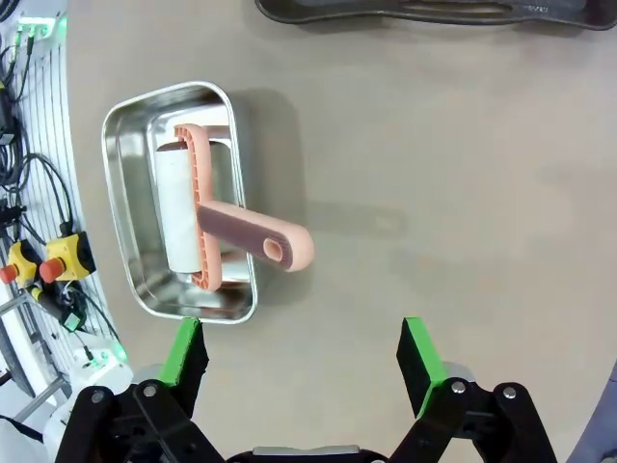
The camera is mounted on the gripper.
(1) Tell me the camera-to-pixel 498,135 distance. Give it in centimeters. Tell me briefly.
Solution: 22.9 cm from the camera.
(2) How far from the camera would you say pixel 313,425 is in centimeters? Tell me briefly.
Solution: Somewhere near 36.1 cm.
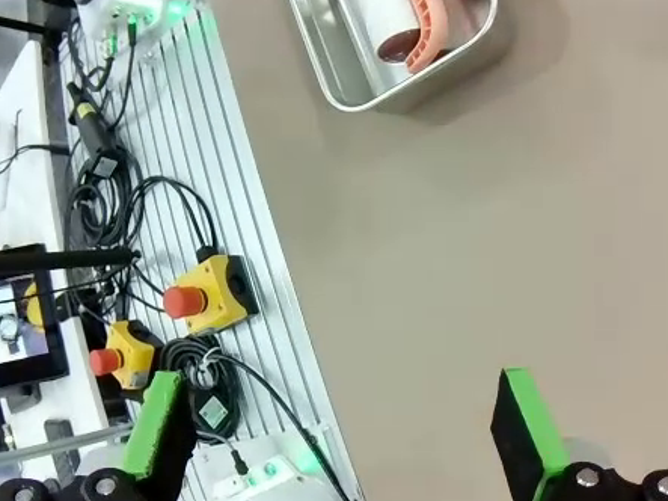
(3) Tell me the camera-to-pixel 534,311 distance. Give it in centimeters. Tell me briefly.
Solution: 32.2 cm from the camera.
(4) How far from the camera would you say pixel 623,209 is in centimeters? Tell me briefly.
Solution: Somewhere near 28.7 cm.
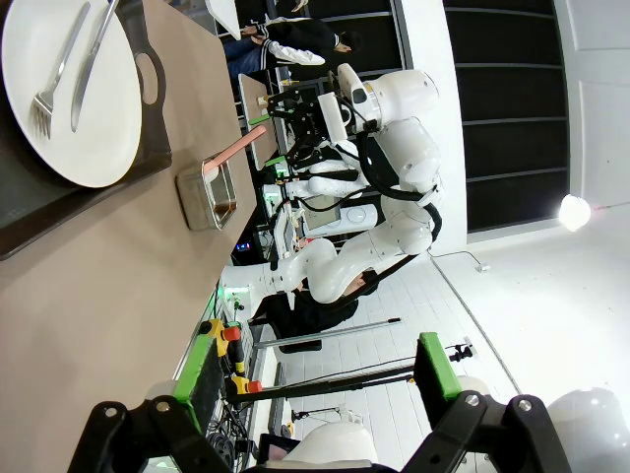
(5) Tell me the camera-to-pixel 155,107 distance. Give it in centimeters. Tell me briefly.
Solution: 47.5 cm from the camera.
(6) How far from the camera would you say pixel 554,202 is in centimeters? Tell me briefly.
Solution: Somewhere near 482.1 cm.
